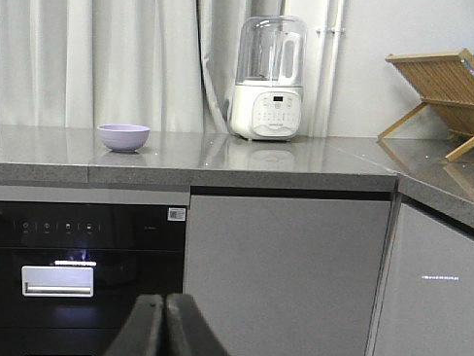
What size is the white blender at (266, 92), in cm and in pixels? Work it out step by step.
Real size: about 36.4 cm
Opposite edges: (263, 139), (273, 17)
Size in the image = sqrt((273 - 263)^2 + (139 - 17)^2) = 122 px
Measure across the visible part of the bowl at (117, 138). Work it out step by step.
Real size: about 11.5 cm
Opposite edges: (100, 138), (147, 138)
Size in the image = 147 - 100 = 47 px
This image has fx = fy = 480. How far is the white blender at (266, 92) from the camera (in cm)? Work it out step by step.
Distance = focal length * real size / size in the image = 480 * 36.4 / 122 = 143.2 cm
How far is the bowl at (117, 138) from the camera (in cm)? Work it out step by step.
Distance = focal length * real size / size in the image = 480 * 11.5 / 47 = 117.4 cm
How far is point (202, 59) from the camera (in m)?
1.605
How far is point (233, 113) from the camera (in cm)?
157.2
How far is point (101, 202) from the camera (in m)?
1.085
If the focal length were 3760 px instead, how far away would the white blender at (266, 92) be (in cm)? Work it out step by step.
Distance = focal length * real size / size in the image = 3760 * 36.4 / 122 = 1121.8 cm
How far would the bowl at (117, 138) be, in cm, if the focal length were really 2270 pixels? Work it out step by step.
Distance = focal length * real size / size in the image = 2270 * 11.5 / 47 = 555.4 cm
